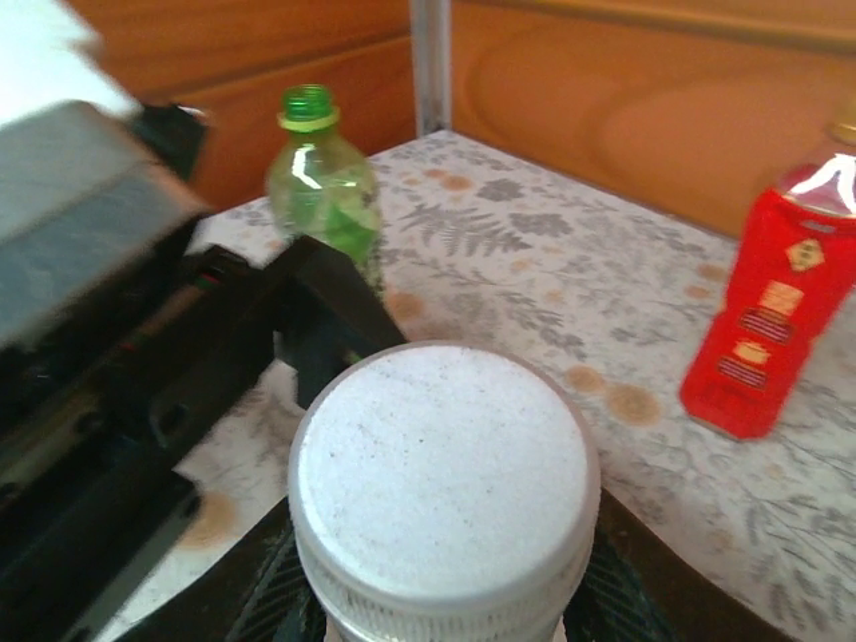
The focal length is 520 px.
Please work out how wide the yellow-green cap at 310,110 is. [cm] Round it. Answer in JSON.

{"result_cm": 3}

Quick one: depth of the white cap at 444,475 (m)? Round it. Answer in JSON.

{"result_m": 0.06}

